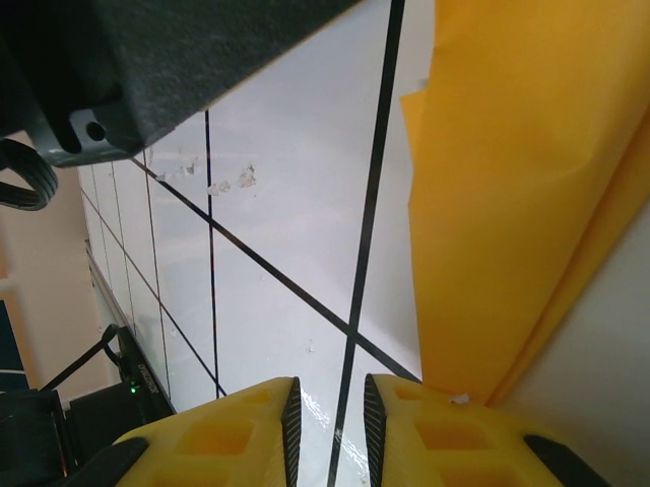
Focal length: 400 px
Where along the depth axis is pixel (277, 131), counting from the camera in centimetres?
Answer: 12.8cm
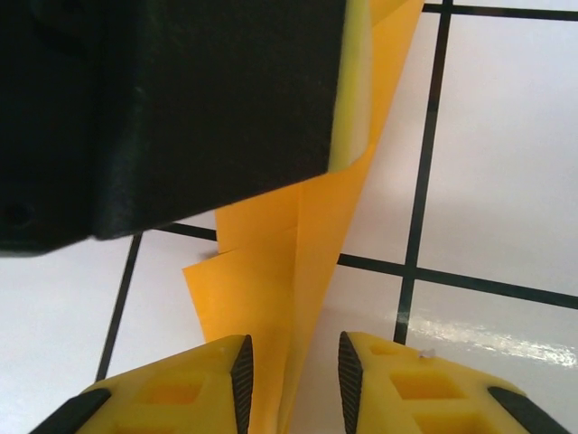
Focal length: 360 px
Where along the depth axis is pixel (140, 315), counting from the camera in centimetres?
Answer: 13.0cm
